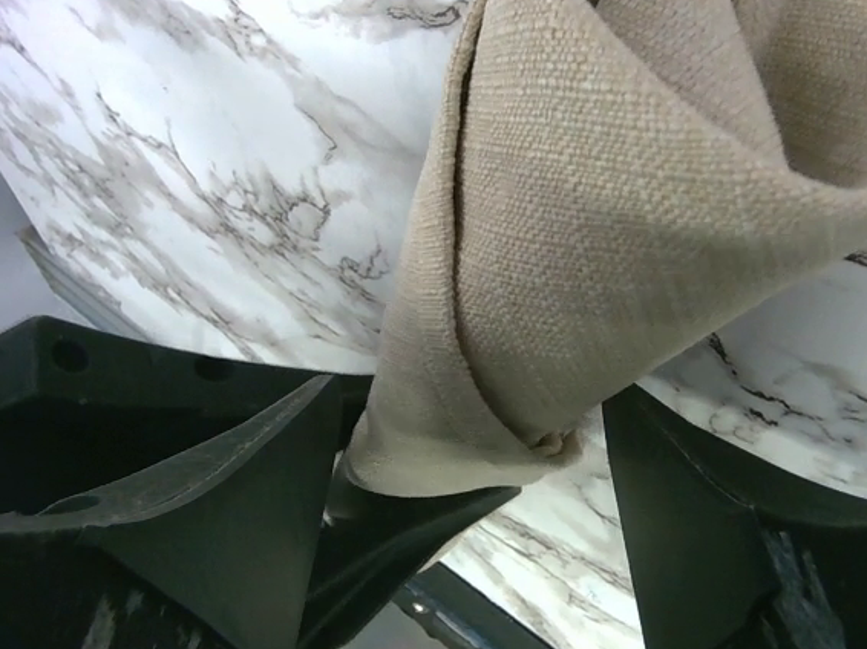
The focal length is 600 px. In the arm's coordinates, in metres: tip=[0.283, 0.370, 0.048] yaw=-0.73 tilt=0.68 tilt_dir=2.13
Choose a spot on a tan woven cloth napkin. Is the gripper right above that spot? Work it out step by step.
Tan woven cloth napkin: pixel (662, 146)
Going straight down, the gripper lands at: (541, 323)
Gap right in the picture ≈ 0.044 m
Gap up in the picture ≈ 0.081 m
Picture right, in the arm's axes = (cos(yaw), sin(yaw)) = (cos(-0.73), sin(-0.73)) = (0.745, -0.667)
Picture up, in the arm's axes = (-sin(yaw), cos(yaw)) = (0.667, 0.745)
Move = gap right * picture right + gap up * picture up = 0.044 * (0.745, -0.667) + 0.081 * (0.667, 0.745) = (0.087, 0.031) m
Goal = tip + move = (0.283, 0.370) + (0.087, 0.031) = (0.370, 0.401) m
Distance to move = sqrt(0.087^2 + 0.031^2) = 0.092 m
Lined up (within 0.02 m)? 0.092 >= 0.02, so no
